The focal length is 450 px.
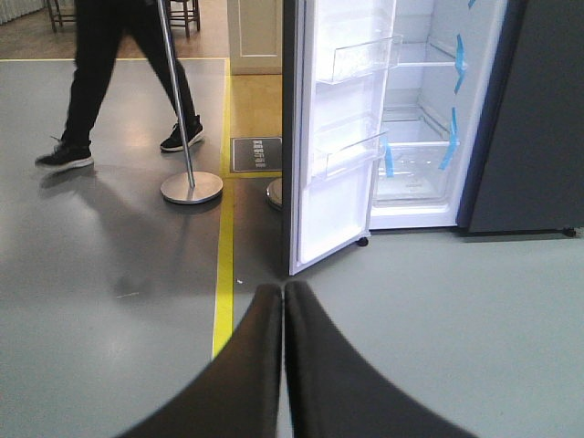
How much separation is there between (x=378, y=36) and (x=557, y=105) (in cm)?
65.7

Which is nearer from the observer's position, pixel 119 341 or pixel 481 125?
pixel 119 341

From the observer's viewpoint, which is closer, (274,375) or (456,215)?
(274,375)

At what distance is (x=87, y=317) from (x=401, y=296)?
37.65 inches

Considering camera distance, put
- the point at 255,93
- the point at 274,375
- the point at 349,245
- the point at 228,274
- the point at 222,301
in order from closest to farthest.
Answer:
1. the point at 274,375
2. the point at 222,301
3. the point at 228,274
4. the point at 349,245
5. the point at 255,93

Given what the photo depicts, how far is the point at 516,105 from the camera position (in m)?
1.42

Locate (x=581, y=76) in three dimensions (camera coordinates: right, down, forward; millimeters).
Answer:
(923, -381, 1391)

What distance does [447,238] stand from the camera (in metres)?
1.69

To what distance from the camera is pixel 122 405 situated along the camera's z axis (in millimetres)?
1099

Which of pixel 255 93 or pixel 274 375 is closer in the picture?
pixel 274 375

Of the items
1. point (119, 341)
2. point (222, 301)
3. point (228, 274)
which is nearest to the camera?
point (119, 341)

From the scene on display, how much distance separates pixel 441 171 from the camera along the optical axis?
1.65m

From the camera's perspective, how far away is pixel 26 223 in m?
1.80

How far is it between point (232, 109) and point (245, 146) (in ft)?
2.10

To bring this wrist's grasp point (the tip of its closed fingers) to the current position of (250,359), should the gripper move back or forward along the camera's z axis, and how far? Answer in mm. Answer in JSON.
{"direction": "back", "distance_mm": 41}

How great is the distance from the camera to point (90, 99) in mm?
2154

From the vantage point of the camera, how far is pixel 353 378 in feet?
0.24

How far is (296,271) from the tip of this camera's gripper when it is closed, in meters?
1.33

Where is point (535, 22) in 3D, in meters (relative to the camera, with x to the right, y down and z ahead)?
(0.726, -0.509, 1.295)

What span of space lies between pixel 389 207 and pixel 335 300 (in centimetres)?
48.2

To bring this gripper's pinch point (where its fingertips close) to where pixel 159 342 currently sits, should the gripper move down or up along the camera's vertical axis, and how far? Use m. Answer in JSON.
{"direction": "down", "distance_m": 0.367}

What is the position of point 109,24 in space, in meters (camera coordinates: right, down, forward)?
(-0.760, -0.784, 2.020)

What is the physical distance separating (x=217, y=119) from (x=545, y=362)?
217.0 cm

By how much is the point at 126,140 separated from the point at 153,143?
17.0cm

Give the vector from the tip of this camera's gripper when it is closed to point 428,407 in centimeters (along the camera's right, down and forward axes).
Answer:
(35.2, 46.5, 96.6)

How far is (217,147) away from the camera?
244.7cm

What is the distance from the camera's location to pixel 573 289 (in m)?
1.45
